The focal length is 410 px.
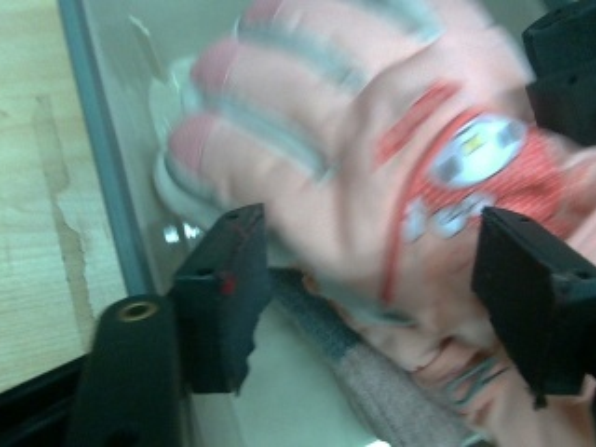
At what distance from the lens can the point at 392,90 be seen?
9.5 cm

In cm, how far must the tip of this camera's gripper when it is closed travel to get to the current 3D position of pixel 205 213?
4.8

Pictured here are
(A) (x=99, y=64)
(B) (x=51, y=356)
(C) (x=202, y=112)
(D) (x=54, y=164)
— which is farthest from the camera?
(D) (x=54, y=164)

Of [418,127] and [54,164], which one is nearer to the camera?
[418,127]

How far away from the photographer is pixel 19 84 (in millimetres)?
223

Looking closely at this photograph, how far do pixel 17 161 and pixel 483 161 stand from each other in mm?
215

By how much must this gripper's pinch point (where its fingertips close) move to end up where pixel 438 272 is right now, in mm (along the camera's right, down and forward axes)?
(14, 4, -18)

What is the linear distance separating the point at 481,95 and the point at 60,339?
0.639 feet

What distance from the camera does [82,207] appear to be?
0.207 meters

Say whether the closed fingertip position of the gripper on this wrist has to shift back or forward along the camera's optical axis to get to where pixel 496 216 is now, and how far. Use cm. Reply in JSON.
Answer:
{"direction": "back", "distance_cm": 3.0}

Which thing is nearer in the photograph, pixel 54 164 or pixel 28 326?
pixel 28 326

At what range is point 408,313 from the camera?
10.1 cm

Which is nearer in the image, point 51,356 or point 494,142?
point 494,142

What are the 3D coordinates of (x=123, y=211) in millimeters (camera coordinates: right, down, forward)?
(-48, -3, 118)

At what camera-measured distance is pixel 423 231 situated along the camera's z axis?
0.329ft

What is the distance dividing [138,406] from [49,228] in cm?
18.2

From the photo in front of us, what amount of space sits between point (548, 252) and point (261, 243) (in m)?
0.058

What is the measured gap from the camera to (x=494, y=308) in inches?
3.25

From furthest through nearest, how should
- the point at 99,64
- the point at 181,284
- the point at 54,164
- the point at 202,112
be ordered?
the point at 54,164, the point at 99,64, the point at 202,112, the point at 181,284

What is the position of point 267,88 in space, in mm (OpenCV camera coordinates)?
(-8, -35, 107)

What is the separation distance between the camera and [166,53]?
0.703 ft

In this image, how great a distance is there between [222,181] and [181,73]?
0.468ft

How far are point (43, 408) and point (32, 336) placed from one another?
0.481ft

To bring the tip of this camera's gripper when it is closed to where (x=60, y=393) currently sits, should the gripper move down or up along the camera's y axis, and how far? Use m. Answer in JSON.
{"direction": "down", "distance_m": 0.019}

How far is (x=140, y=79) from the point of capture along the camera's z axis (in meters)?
0.206

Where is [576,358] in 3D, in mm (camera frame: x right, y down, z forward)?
(48, 23, 65)

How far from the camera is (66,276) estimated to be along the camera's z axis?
19.6 centimetres
